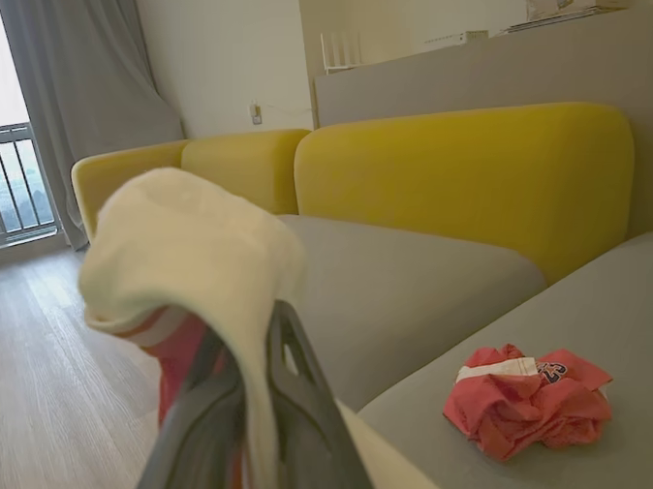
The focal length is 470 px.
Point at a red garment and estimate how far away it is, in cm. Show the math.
Location: (513, 411)
Endpoints: (450, 421), (599, 391)
Size in the image = √((599 − 450)² + (421 − 391)²) = 152 px
Real size ≈ 16.0 cm
Depth = focal length × real size ÷ size in the image = 470 × 16.0 ÷ 152 = 49.5 cm
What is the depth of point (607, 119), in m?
1.103
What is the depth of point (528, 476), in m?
0.499
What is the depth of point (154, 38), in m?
3.528
